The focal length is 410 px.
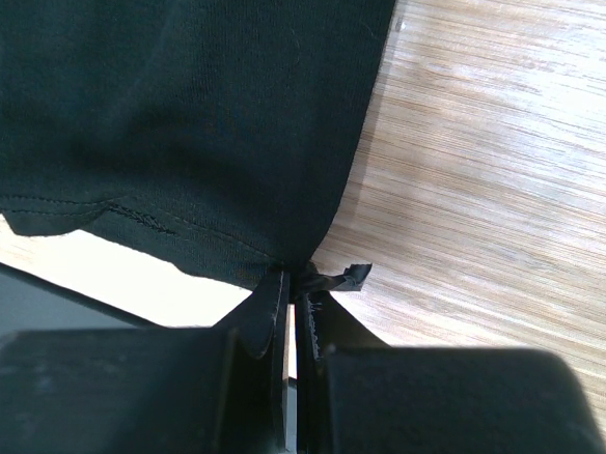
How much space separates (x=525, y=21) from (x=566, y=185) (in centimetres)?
4.5

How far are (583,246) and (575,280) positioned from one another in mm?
12

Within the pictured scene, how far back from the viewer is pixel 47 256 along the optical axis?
0.650ft

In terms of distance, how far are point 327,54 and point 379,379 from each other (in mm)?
100

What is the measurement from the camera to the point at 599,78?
0.320 feet

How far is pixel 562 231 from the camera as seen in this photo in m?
0.117

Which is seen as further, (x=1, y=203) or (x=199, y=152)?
(x=1, y=203)

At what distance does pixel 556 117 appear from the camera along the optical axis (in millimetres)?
104

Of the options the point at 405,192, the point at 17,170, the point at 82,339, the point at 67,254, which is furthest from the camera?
the point at 67,254

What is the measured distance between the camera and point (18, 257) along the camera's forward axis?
8.12 inches

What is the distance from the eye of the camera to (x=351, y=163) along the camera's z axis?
5.01 inches

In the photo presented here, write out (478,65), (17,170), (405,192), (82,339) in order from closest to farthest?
(82,339), (478,65), (405,192), (17,170)

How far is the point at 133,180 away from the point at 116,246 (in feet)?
0.173

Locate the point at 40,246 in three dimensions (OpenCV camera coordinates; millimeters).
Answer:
(-128, 9, 196)

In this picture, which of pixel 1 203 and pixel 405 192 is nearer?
pixel 405 192

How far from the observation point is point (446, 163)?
4.66 inches

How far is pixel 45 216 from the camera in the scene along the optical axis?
15.8 centimetres

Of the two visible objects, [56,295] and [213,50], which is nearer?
[213,50]

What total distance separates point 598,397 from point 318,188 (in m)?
0.121

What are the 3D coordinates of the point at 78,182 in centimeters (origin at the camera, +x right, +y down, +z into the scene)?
(-8.2, -1.6, 14.8)

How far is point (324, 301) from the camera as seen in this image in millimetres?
106

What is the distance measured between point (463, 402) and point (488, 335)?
0.417 ft

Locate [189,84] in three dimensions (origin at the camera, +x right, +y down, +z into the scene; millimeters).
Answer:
(-35, -43, 122)
